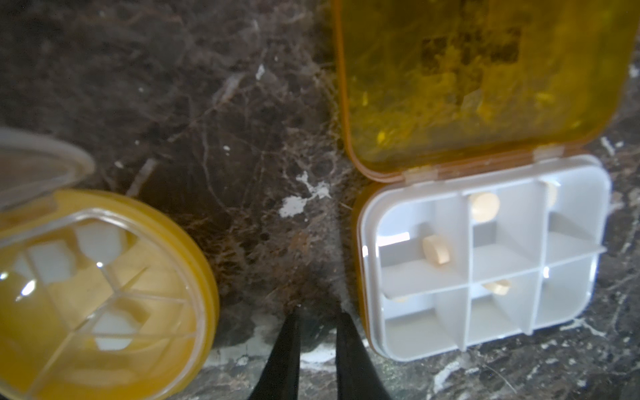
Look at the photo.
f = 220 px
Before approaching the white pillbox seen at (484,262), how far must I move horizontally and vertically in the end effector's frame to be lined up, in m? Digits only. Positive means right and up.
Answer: (0.066, 0.028)
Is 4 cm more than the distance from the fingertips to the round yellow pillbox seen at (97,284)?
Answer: No
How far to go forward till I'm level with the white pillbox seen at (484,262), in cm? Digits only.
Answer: 0.6
